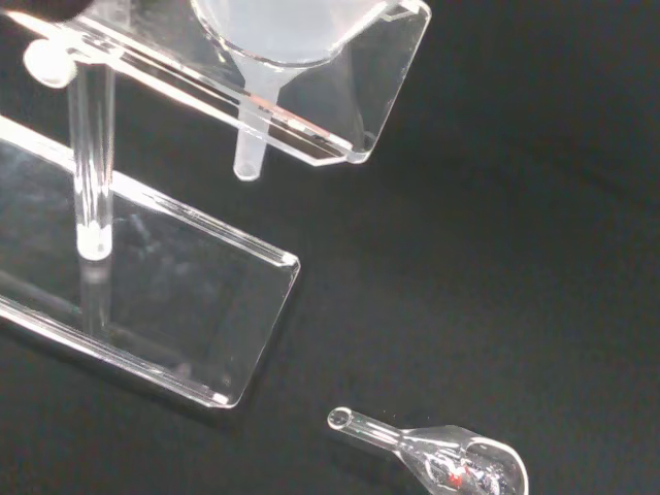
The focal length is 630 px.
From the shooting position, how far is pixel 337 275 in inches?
14.44

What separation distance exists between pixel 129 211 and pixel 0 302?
79 mm

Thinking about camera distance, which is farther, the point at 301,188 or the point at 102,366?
the point at 301,188

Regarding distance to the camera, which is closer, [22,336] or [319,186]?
[22,336]

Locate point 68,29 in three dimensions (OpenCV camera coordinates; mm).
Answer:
(-65, -54, 157)

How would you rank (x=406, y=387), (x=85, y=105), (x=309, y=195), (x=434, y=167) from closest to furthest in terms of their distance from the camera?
(x=85, y=105)
(x=406, y=387)
(x=309, y=195)
(x=434, y=167)

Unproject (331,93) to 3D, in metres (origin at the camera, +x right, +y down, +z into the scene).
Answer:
(0.000, -0.042, 0.171)

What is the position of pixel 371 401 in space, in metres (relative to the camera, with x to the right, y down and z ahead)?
(0.020, 0.081, 0.333)

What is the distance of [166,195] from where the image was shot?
0.358 m

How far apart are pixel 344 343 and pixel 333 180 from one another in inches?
4.40

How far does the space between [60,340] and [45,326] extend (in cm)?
1.0

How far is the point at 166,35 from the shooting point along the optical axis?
6.30 inches

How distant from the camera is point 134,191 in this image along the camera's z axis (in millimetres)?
353

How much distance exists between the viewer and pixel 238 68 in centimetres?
16.2

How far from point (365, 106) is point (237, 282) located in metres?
0.191

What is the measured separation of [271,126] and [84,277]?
0.644 ft

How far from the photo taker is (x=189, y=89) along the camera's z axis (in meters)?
0.160

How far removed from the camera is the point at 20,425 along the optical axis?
0.277 metres

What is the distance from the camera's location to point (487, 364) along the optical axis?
36.8 cm

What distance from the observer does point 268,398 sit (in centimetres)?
31.7

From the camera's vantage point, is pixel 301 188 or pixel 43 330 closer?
pixel 43 330

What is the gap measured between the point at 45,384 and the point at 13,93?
0.571ft

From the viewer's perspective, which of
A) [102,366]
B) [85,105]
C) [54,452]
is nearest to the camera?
[85,105]
